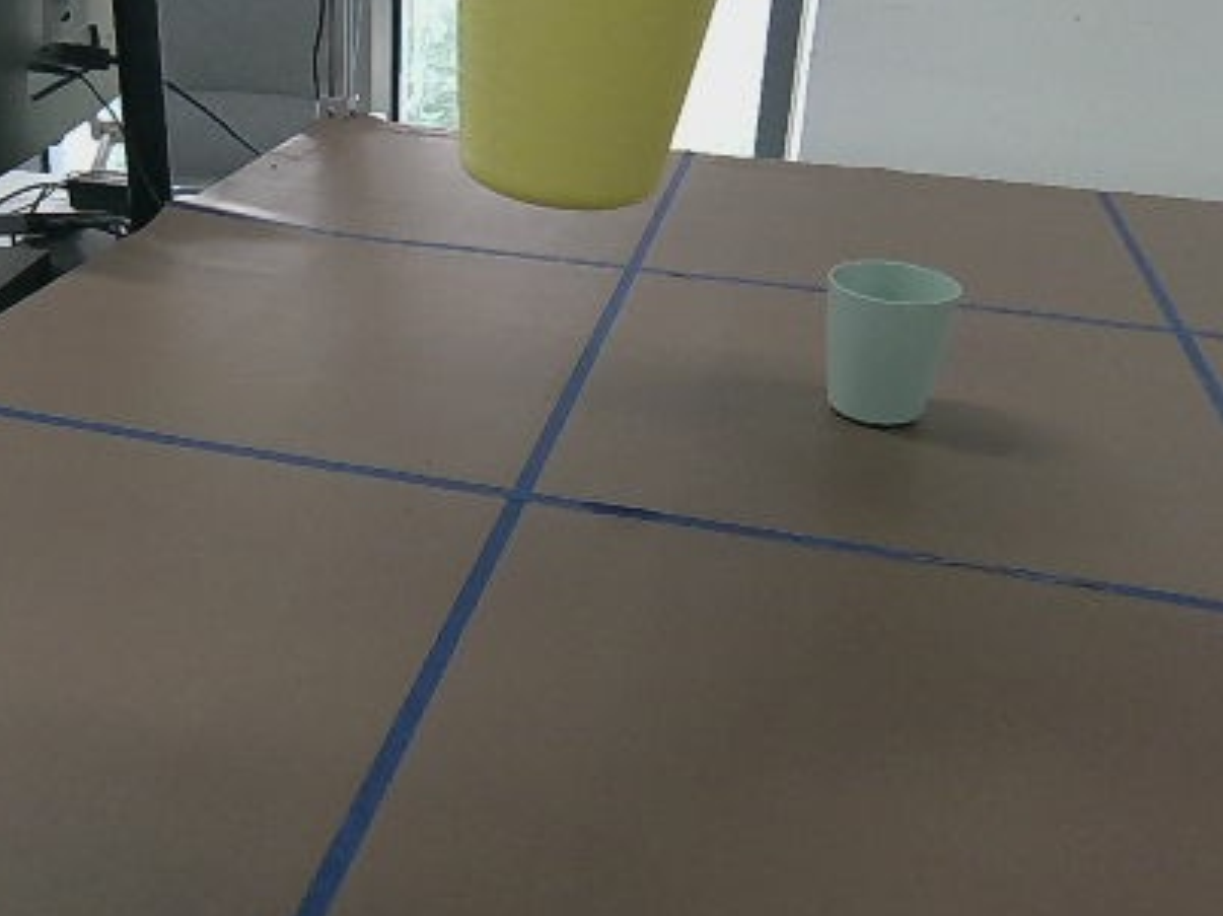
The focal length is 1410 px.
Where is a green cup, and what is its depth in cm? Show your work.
Position in the image: (889, 308)
Edge pixels: (829, 342), (947, 342)
Span in pixels = 947 - 829 = 118 px
True span ≈ 6.8 cm
Depth = focal length * true span / span in pixels = 1410 * 6.8 / 118 = 81.3 cm
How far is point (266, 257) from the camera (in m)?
1.090
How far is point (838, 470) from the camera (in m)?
0.794
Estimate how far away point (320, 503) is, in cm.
73.5
